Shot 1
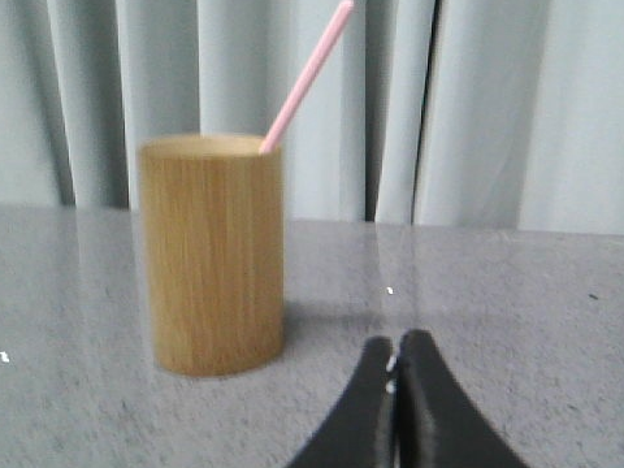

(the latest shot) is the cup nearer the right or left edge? left
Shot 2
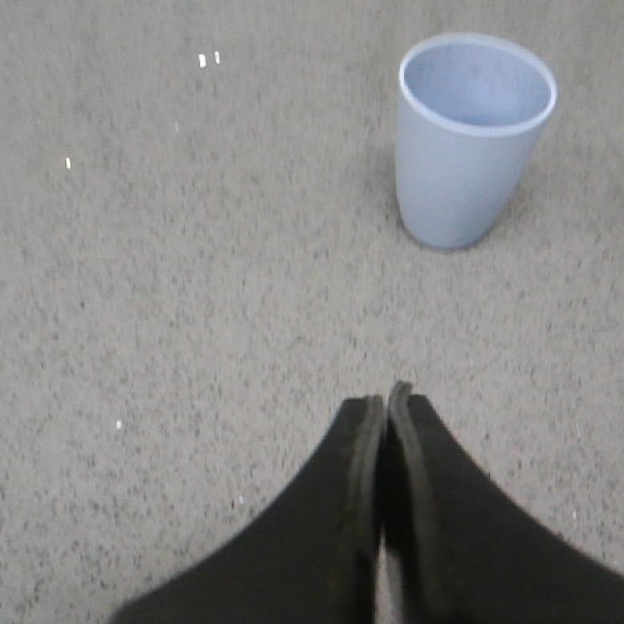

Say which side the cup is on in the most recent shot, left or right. right
